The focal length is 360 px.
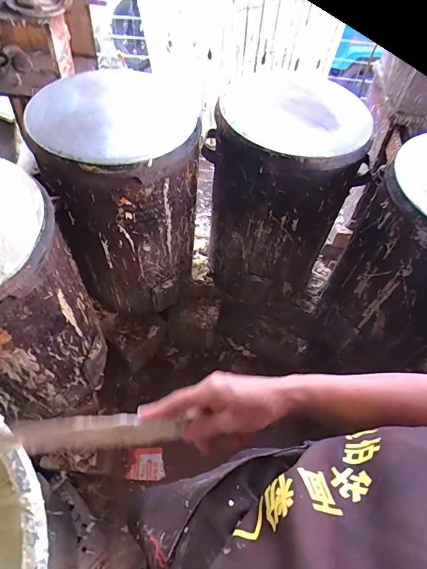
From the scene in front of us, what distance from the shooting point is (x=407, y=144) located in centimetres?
77.2

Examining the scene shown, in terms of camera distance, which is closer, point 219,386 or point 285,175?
point 219,386

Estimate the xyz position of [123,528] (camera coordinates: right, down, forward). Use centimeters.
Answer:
(-27.9, 75.7, 112.5)

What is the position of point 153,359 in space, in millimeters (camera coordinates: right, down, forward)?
(-225, 281, 1352)

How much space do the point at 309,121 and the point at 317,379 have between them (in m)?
0.896

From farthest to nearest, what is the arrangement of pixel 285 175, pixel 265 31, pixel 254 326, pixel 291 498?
1. pixel 265 31
2. pixel 254 326
3. pixel 285 175
4. pixel 291 498

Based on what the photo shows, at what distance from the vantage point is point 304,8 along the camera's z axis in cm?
144.6

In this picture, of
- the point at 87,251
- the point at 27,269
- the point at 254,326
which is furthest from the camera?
the point at 254,326

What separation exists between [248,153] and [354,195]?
24.26 inches

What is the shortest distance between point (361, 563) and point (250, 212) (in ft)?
2.727

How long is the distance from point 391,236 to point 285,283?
0.450m

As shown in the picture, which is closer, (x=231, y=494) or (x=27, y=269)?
(x=231, y=494)

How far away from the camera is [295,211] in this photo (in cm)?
92.4

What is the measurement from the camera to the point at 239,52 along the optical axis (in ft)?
5.385

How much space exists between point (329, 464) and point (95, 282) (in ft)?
3.136

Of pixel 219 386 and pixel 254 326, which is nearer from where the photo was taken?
pixel 219 386

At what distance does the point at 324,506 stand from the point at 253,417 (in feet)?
0.371

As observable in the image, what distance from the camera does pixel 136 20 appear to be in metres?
2.320

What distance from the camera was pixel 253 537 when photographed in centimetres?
25.8

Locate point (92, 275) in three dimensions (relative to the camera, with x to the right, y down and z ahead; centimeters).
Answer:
(-36.3, -2.7, 109.3)

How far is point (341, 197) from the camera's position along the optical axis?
0.925 meters

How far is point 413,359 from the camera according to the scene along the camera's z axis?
107.8cm

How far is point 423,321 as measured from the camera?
904 mm
